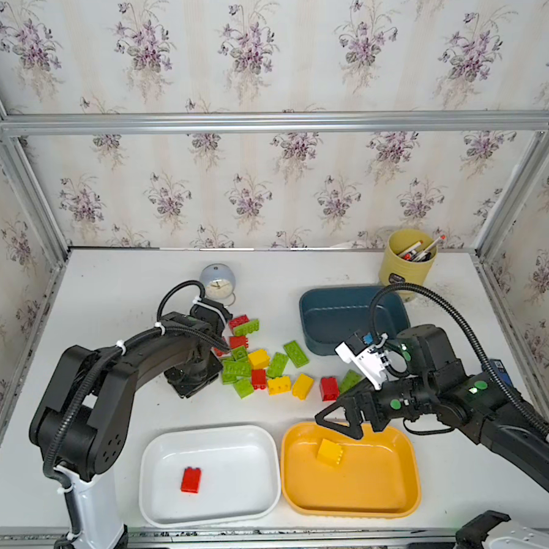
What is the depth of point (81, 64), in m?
0.945
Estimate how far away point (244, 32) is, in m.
0.903
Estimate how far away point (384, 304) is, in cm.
109.7
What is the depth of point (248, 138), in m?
1.074
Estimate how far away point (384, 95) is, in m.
0.992
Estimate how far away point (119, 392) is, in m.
0.502
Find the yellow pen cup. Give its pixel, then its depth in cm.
(409, 254), 109.8 cm
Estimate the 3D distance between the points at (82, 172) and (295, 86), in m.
0.565
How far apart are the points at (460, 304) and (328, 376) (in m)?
0.425
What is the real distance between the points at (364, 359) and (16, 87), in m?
0.927
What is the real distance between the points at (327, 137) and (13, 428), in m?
0.947
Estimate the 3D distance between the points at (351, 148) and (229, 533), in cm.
88.0
